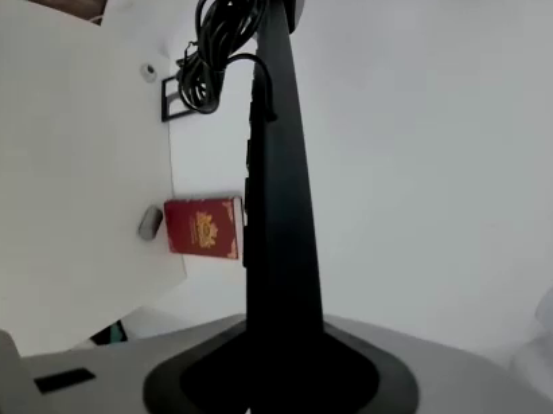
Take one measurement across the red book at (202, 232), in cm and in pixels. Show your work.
Real size ≈ 16.9 cm
Endpoints: (202, 199), (202, 256)
Apparent size = 256 − 199 = 57 px
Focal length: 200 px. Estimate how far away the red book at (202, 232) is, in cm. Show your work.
Distance = focal length × real size / apparent size = 200 × 16.9 / 57 = 59.3 cm
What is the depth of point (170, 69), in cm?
55.2
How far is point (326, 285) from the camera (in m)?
0.551
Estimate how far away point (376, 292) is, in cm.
51.4
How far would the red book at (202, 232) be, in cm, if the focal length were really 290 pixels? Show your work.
Distance = focal length × real size / apparent size = 290 × 16.9 / 57 = 86.0 cm
